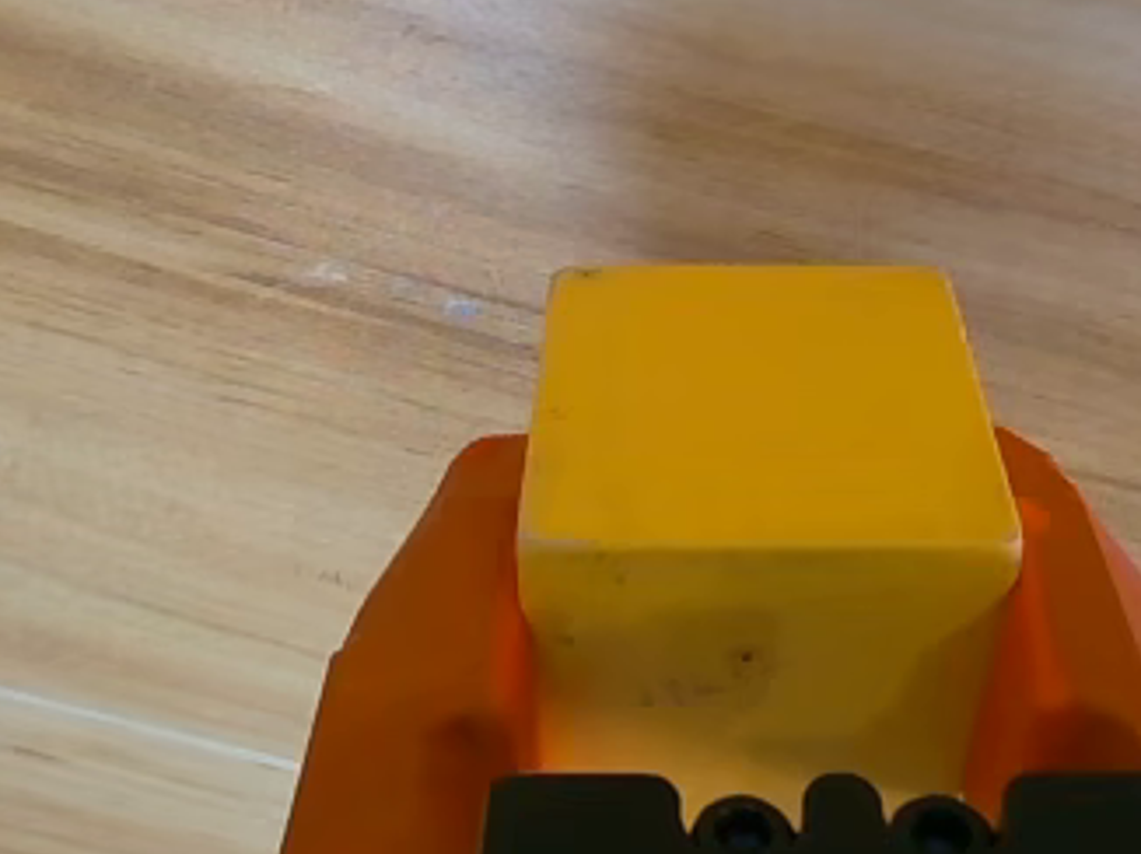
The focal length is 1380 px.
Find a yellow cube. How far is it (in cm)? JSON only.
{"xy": [768, 544], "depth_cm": 11.3}
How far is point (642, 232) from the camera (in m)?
0.185
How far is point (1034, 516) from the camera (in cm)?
12.5
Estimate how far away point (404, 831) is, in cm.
9.4
